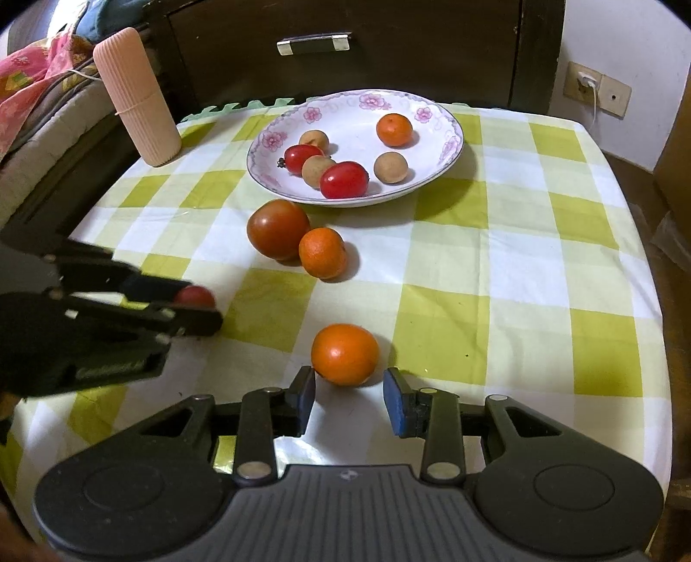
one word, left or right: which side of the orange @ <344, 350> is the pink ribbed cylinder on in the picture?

Left.

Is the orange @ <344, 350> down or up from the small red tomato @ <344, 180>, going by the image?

Down.

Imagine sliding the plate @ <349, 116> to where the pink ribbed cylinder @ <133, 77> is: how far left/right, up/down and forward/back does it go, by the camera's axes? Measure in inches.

9.4 inches left, then 2.1 inches up, then 2.7 inches back.

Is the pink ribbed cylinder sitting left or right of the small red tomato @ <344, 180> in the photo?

Left.

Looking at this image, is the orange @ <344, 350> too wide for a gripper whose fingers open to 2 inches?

No.

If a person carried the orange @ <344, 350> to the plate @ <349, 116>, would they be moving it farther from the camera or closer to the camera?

Farther.

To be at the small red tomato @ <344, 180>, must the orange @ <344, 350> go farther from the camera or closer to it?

Farther.

